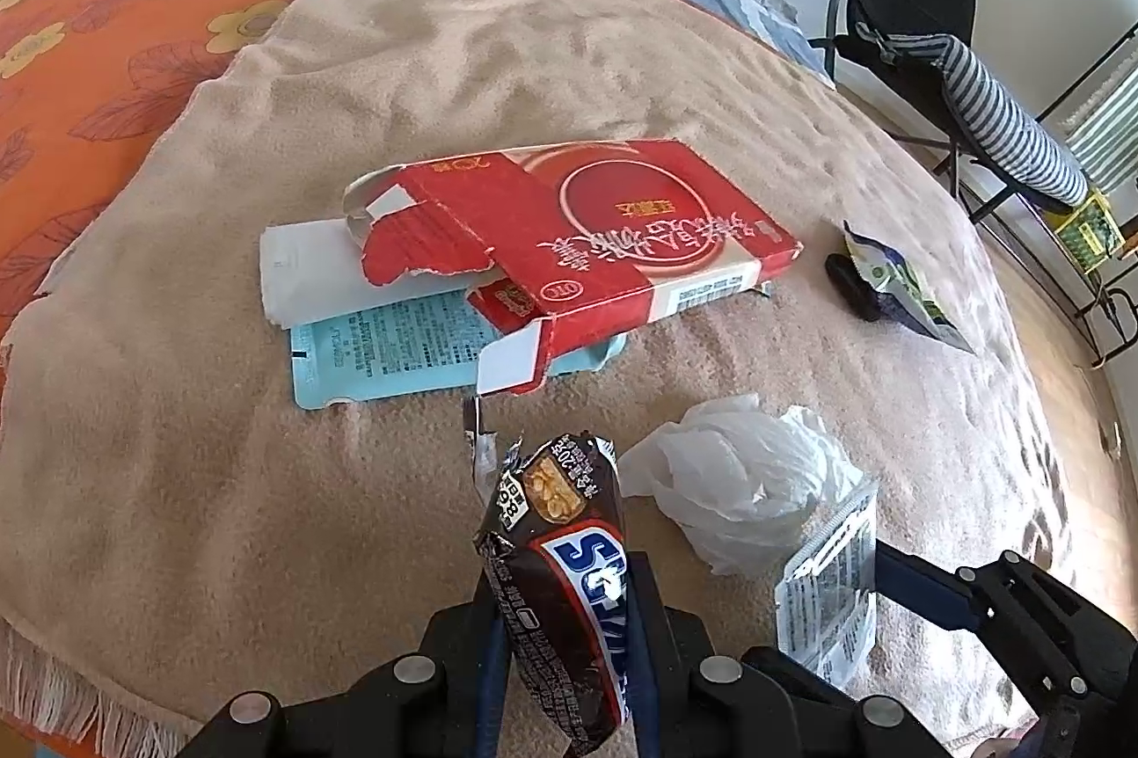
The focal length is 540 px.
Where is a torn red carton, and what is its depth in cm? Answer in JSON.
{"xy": [597, 241], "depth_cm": 14.1}
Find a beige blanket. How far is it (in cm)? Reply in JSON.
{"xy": [182, 539], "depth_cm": 11.5}
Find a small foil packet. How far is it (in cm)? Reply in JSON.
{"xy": [549, 542], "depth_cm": 9.5}
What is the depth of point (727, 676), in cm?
7.4
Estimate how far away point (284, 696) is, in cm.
11.4
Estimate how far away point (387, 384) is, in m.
0.141
